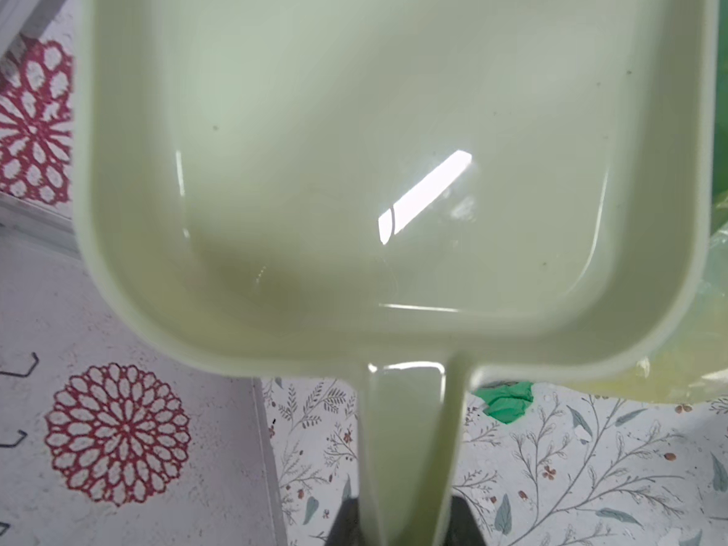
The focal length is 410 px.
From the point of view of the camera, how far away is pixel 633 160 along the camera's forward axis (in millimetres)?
91

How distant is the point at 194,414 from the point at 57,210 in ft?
1.035

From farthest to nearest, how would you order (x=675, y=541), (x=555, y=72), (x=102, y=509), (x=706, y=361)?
(x=102, y=509)
(x=675, y=541)
(x=706, y=361)
(x=555, y=72)

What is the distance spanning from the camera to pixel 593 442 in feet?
1.180

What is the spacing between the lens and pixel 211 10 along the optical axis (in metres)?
0.088

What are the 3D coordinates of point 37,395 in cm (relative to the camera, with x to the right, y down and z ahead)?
(-35.5, 12.8, 49.1)

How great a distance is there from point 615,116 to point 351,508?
10.2cm

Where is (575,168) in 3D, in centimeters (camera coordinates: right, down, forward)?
(5.1, -2.3, 9.5)

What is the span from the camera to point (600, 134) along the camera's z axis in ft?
0.308

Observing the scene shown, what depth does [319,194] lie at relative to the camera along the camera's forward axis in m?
0.094

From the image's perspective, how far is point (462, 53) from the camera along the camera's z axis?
0.092m

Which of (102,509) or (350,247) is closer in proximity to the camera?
(350,247)

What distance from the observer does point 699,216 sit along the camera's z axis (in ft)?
0.249

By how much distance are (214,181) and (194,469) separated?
1.933 feet

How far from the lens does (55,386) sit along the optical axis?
1.674 ft

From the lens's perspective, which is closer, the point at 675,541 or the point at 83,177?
the point at 83,177

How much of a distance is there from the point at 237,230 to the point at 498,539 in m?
0.415

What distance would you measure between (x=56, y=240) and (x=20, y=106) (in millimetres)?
169

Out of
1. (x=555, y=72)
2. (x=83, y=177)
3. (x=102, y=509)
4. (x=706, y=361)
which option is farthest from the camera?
(x=102, y=509)

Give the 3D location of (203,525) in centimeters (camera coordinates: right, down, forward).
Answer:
(-20.2, 30.5, 54.8)

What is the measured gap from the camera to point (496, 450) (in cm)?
41.2

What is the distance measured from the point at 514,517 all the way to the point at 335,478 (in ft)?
0.754

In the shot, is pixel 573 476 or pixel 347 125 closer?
pixel 347 125
